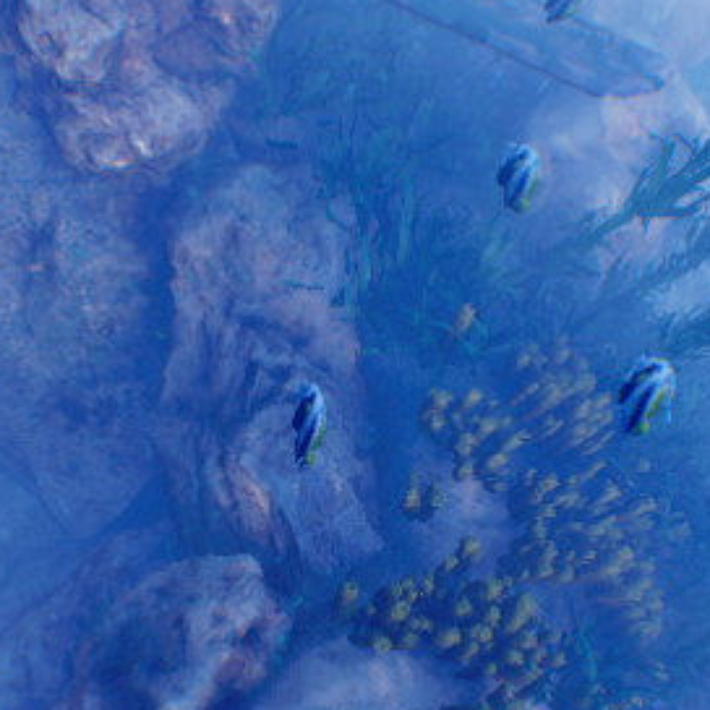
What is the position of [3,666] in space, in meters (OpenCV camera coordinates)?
(-3.69, 3.30, 8.31)

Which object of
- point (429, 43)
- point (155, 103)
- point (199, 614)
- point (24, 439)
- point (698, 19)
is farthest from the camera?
point (698, 19)

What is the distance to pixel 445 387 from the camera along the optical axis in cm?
912

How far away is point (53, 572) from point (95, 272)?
4.04m

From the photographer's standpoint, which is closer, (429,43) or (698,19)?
(429,43)

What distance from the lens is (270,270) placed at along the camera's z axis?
9.18 meters

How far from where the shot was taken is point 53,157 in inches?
377

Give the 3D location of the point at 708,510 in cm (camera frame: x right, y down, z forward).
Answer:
(439, 199, 1024)

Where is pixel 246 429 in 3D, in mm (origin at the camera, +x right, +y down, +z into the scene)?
(-1044, 768, 7998)

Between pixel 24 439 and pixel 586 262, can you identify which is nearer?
pixel 24 439

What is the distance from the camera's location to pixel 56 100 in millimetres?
8968

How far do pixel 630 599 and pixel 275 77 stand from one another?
285 inches

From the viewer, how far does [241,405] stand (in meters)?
8.29

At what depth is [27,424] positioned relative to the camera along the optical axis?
10.3 m

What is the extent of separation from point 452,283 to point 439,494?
3.00 metres

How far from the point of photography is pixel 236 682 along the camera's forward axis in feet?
22.8

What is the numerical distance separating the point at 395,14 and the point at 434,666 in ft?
28.3

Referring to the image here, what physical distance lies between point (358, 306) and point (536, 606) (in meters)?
3.84

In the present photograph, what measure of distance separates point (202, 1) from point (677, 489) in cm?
781

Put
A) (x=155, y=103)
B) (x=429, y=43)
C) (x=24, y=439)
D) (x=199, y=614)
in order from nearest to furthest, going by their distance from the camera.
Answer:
1. (x=199, y=614)
2. (x=155, y=103)
3. (x=24, y=439)
4. (x=429, y=43)

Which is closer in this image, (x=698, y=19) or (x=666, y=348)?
(x=666, y=348)

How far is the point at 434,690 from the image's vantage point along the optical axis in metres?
7.01

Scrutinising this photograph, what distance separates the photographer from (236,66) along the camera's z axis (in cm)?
995
